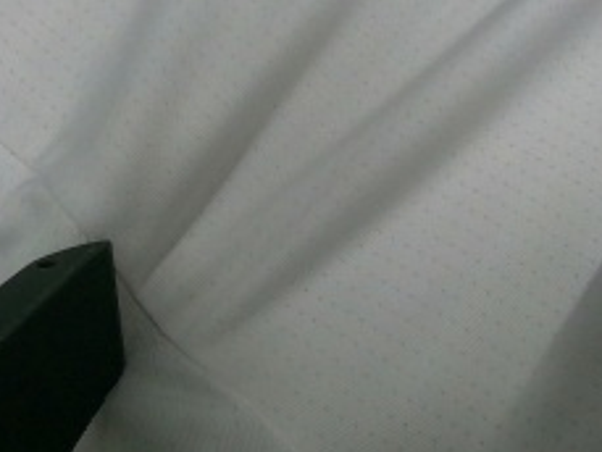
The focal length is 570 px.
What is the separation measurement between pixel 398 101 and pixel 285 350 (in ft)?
0.193

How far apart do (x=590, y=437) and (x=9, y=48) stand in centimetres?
15.3

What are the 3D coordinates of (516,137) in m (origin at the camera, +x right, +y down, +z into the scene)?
(0.046, -0.019, 0.120)

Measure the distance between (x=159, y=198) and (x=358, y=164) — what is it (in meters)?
0.044

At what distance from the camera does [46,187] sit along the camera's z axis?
126 mm

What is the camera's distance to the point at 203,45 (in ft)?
0.415

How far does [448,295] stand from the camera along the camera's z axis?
11.8 cm

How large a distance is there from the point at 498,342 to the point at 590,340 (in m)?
0.018

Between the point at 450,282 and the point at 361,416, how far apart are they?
3.4 cm

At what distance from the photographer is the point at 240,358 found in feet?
0.400

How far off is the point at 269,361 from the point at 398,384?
0.090 ft

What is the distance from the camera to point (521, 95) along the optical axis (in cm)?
12.1

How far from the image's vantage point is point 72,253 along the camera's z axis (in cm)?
9.1

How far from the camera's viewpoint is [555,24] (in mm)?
122

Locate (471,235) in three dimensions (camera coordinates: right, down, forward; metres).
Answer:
(0.036, 0.002, 0.119)

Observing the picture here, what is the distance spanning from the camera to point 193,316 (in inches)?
4.53

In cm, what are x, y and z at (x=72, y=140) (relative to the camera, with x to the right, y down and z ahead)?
(-5.0, -1.9, 12.8)

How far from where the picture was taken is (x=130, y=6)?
0.129 meters
